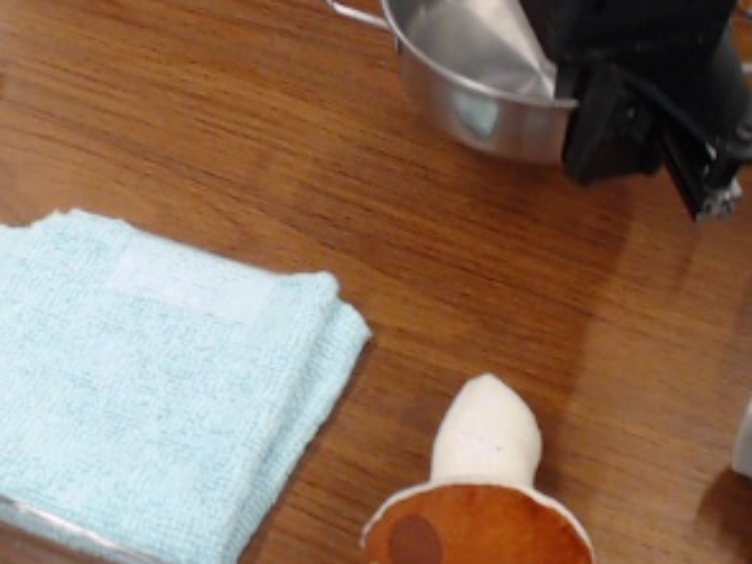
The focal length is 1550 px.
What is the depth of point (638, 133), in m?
0.398
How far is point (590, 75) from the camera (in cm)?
42.3
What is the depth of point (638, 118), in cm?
39.2
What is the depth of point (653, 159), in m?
0.426
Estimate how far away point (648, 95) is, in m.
0.386
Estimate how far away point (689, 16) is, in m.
0.374
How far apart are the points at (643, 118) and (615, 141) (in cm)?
1.0
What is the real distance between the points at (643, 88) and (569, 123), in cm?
5.5
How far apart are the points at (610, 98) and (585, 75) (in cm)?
3.1
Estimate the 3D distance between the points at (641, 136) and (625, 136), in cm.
0.5
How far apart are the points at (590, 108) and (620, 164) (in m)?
0.029
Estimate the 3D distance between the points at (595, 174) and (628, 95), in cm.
3.5
